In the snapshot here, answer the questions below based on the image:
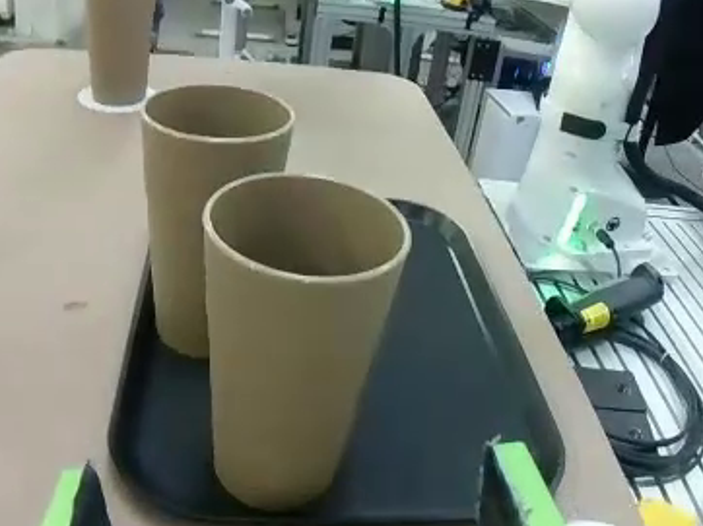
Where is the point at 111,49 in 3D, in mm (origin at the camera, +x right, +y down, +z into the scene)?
(-259, -232, 712)

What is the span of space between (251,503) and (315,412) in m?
0.082

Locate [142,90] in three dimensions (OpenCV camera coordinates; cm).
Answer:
(-24.1, -20.0, 77.6)

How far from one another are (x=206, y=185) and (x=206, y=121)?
0.071 meters

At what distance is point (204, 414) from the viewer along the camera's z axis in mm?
400

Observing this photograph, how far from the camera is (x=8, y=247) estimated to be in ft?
1.659

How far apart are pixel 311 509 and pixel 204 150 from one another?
195mm

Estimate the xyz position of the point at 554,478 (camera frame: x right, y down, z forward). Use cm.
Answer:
(11.7, 12.4, 38.2)

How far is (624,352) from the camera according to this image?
2.478 ft

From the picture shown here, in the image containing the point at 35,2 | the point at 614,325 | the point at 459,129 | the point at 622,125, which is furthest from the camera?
the point at 35,2

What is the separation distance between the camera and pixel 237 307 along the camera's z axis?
271 millimetres

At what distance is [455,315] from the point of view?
52.4 cm

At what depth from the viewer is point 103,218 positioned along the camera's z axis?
0.562 metres

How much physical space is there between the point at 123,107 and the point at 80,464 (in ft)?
1.665

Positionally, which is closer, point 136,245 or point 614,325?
point 136,245

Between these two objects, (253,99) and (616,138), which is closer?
(253,99)

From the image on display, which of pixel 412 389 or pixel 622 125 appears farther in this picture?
pixel 622 125

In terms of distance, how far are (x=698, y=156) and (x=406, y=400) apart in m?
3.856

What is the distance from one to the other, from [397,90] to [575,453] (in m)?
0.623

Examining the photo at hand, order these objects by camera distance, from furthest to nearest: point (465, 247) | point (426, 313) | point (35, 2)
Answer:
point (35, 2) → point (465, 247) → point (426, 313)

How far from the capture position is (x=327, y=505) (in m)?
0.359

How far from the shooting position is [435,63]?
242.0 centimetres

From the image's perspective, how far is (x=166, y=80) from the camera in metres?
0.844
